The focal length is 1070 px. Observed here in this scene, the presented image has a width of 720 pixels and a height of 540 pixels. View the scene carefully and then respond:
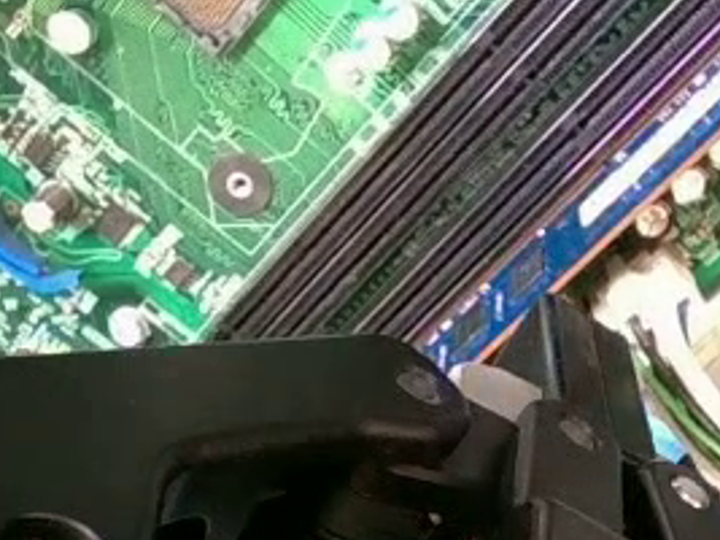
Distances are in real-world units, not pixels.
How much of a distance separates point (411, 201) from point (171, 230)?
0.155 feet

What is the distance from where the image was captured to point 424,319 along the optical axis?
209mm

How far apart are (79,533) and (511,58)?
0.437ft

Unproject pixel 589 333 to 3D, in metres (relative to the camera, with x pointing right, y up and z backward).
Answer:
(0.032, -0.009, -0.147)

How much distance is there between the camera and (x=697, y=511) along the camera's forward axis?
0.11 m

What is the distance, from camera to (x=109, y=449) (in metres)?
0.09

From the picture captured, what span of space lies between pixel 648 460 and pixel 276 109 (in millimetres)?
108

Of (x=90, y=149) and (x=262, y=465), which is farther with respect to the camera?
(x=90, y=149)

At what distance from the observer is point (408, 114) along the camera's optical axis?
195 mm

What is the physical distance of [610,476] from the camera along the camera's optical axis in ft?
0.37

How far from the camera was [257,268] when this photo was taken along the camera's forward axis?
214mm

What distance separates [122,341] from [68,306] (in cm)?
1.2

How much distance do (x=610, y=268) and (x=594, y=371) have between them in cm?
5.9

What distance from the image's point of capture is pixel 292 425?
3.83 inches

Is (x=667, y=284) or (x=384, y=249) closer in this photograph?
(x=667, y=284)

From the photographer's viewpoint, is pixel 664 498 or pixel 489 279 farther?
pixel 489 279

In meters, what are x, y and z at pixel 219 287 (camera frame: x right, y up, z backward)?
(-0.027, -0.004, -0.218)

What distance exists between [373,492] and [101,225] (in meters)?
0.12

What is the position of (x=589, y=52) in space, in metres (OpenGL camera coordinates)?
(0.041, 0.038, -0.190)

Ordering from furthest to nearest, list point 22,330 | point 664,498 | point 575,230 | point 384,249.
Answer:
point 22,330
point 384,249
point 575,230
point 664,498

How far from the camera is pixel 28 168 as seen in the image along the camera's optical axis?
0.21m

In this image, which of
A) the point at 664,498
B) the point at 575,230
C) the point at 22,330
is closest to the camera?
the point at 664,498

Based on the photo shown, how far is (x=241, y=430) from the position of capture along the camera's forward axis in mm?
93
